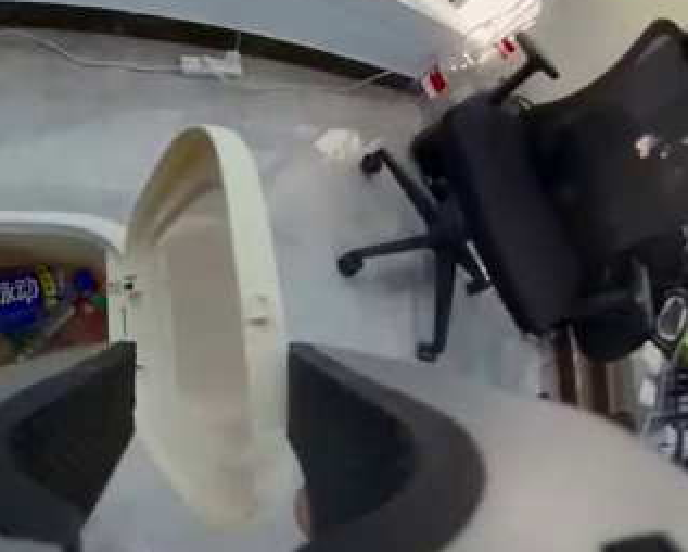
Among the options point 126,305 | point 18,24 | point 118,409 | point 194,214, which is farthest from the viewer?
point 18,24

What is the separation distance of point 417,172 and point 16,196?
1.277 m

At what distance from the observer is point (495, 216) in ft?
2.167

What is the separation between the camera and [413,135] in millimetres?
1313

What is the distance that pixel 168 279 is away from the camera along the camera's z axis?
0.175 meters

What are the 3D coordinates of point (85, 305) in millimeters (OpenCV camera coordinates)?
(-374, 67, 400)

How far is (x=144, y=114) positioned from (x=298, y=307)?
2.041 feet

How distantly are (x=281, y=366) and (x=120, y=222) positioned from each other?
0.647 m

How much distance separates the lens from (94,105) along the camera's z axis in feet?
1.779

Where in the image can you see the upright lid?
(202, 318)

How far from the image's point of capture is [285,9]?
0.741 metres

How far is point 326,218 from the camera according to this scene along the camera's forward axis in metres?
0.929

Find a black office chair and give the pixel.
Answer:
(597, 185)

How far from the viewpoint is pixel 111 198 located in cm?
56.0

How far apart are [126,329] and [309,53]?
1067mm

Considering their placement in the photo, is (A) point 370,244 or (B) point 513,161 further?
(A) point 370,244

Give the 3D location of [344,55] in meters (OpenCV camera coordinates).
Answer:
(0.052, -0.757, 1.024)

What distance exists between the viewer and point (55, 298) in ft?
1.102

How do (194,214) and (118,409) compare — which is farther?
(194,214)
